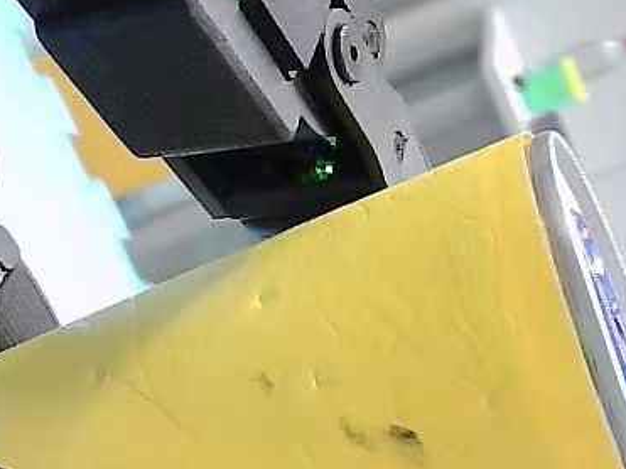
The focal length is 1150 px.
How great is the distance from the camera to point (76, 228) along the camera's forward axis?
1.630ft

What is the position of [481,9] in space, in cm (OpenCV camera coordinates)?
(35.0, -46.5, 229.8)

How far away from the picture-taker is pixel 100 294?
496mm

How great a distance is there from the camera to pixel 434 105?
157.6 centimetres

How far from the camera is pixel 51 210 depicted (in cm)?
48.2

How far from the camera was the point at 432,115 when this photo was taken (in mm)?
1575

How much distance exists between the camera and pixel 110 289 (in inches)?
19.95

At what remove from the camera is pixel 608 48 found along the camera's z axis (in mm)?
1824

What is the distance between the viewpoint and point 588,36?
2.285 meters

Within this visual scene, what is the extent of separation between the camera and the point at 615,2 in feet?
7.417
